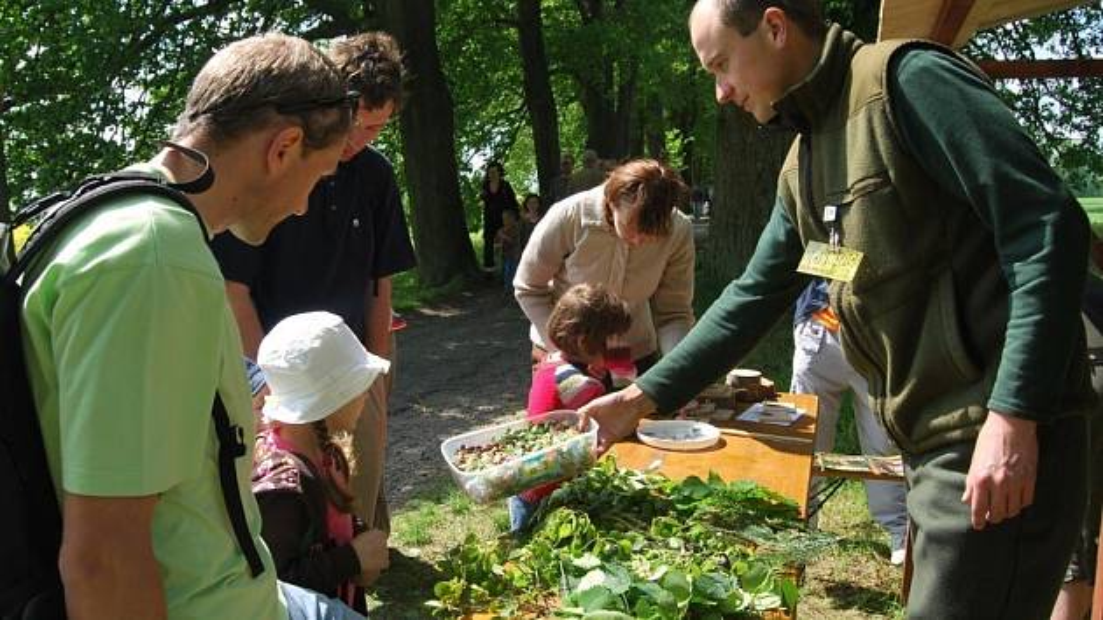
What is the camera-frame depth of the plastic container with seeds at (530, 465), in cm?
215.4
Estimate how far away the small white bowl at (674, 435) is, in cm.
276.7
